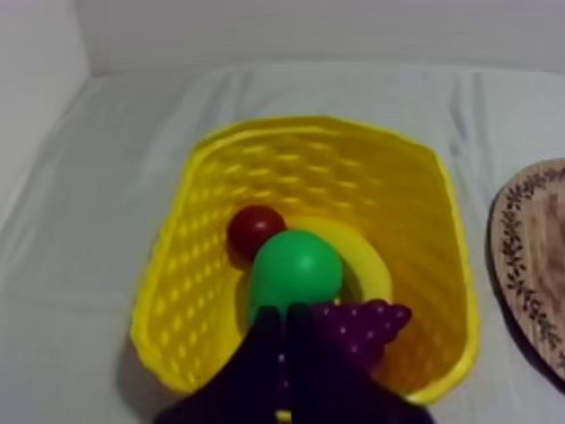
the banana seen at <368, 259> camera depth: 13.8 inches
more distant: the small red fruit seen at <255, 229> or the green pear seen at <294, 271>: the small red fruit
the surface at <553, 153> depth estimate: 18.1 inches
3D distance between the small red fruit seen at <255, 229> and the banana seen at <368, 259>: 3.7 inches
the surface at <523, 87> camera range: 22.1 inches
d_depth(the surface at <457, 20>, the surface at <487, 369>): 10.9 inches
sensor-to-yellow basket seen at <414, 226> distance: 12.8 inches
closest to lens, the surface at <214, 349> or the surface at <535, 102>: the surface at <214, 349>
